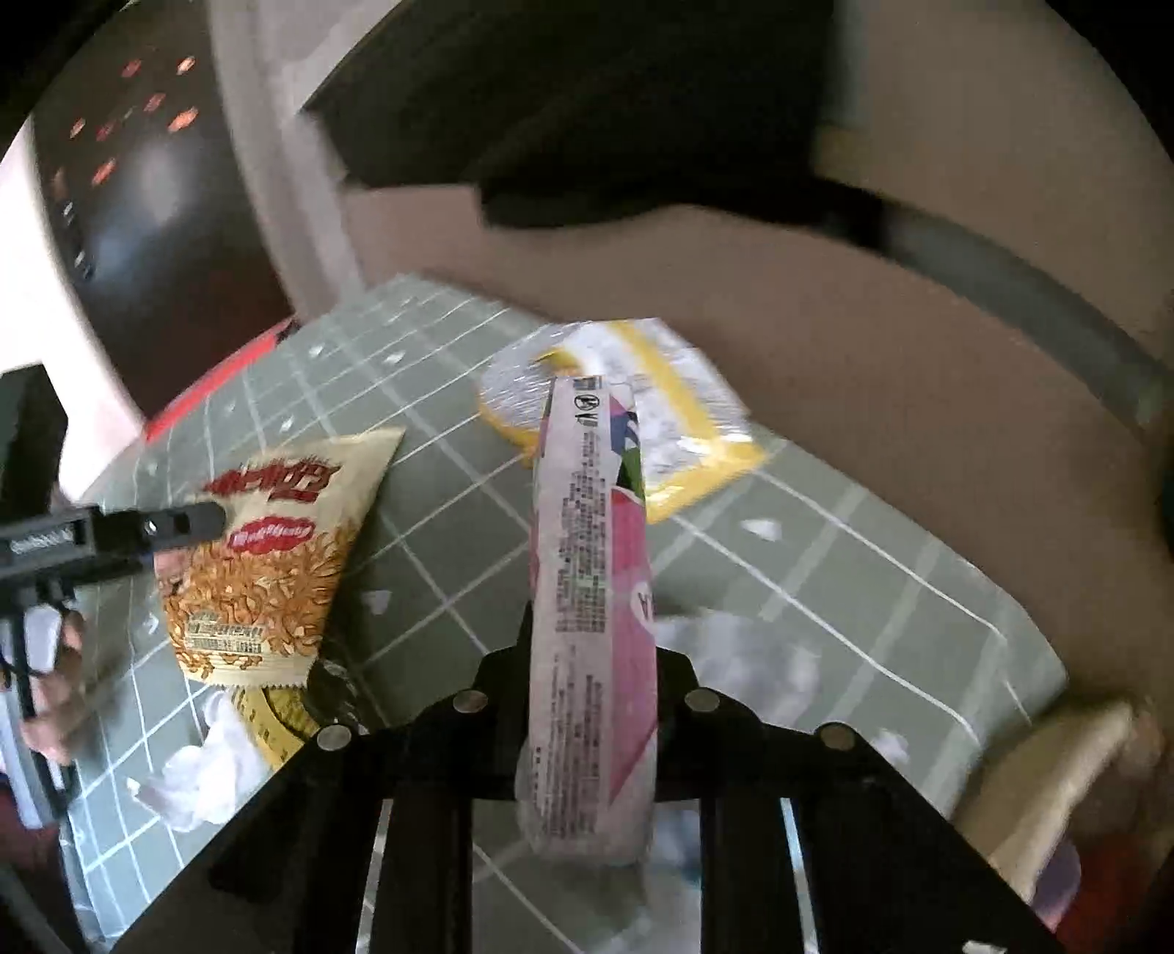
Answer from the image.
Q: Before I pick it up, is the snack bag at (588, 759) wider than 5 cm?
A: No.
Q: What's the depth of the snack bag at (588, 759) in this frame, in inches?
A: It's about 2.5 in away.
